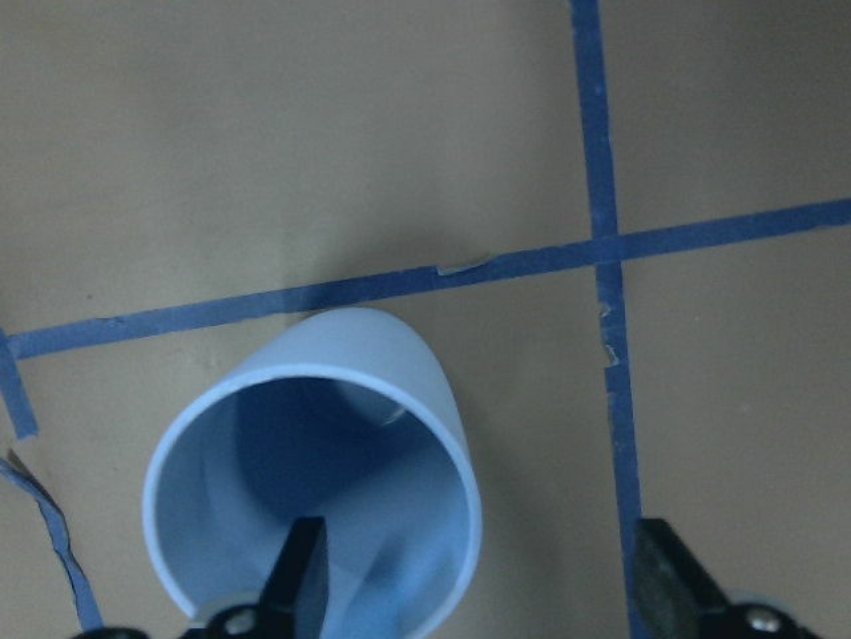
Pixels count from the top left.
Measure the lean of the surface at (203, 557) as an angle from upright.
5°.

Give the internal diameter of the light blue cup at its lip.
2.9 inches.

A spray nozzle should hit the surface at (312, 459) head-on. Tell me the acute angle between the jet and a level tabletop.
10°.

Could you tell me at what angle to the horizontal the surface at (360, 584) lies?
88°.

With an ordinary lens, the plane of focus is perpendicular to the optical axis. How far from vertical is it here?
75°.

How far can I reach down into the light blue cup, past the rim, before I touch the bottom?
4.1 inches.

